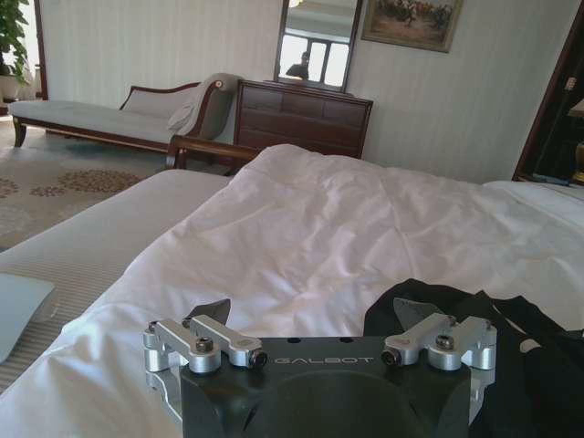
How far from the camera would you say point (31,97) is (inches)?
approx. 164.9 in

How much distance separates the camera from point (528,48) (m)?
approx. 3.140 m

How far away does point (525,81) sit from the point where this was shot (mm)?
approx. 3227 mm

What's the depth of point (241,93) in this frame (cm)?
approx. 305.3 cm

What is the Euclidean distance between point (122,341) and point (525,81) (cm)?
approx. 391.3 cm

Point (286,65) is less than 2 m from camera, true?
no

